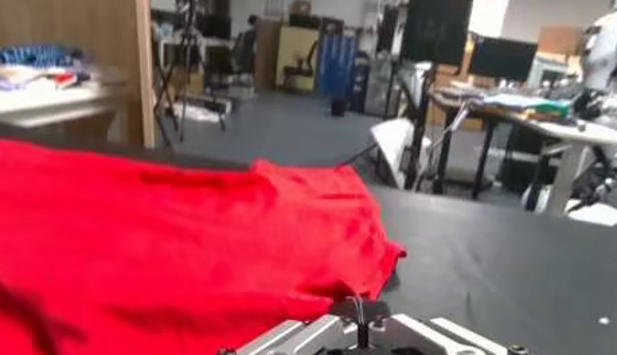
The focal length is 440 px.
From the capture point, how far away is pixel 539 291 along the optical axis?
0.36 metres

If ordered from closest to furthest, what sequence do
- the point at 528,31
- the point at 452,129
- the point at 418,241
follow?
the point at 418,241
the point at 452,129
the point at 528,31

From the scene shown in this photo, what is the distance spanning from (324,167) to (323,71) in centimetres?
388.9

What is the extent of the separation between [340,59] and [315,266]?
692.4cm

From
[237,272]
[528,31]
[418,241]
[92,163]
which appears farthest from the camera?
[528,31]

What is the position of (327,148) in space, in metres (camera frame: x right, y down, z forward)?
(0.180, -0.262, 4.090)

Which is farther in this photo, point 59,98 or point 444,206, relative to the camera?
point 59,98

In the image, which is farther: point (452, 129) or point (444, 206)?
point (452, 129)

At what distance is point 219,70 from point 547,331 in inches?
241.57

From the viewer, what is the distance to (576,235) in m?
0.48

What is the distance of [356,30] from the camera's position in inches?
270.96

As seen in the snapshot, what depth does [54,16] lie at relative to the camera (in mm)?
1431

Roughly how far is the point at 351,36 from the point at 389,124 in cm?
405.6

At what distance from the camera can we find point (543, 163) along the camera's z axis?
6.742 feet

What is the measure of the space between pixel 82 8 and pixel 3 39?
26.5 cm

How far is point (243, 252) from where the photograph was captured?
0.35m

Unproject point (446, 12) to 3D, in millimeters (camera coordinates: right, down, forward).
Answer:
(618, -730, 1967)

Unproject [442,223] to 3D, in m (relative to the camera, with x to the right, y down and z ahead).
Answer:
(0.149, 0.051, 0.479)

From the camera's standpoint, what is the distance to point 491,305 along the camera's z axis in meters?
0.33

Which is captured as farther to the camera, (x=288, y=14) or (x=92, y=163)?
(x=288, y=14)

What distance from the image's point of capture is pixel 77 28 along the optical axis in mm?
1446

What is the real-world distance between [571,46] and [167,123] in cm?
529.3

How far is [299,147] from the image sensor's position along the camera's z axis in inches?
156.86
